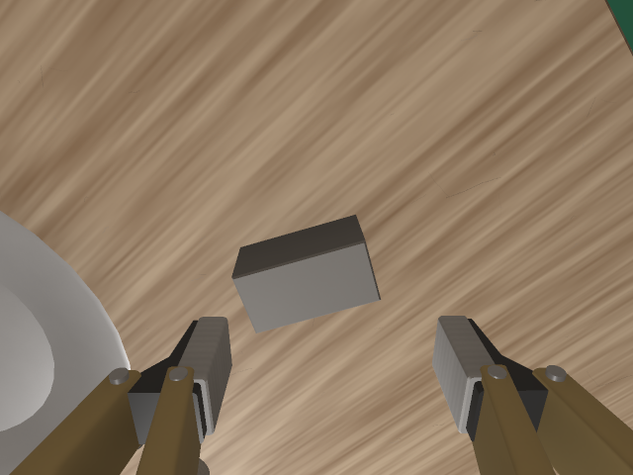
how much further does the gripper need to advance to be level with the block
~4.7 cm
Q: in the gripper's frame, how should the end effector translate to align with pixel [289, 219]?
1.8 cm to the left; 1.4 cm up
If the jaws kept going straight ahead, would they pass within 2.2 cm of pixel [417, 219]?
no
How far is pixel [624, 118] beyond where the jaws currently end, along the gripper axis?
~8.3 cm
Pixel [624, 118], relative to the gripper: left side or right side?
right
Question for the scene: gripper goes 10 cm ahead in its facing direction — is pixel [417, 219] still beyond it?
no
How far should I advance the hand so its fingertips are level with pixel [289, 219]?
~7.8 cm
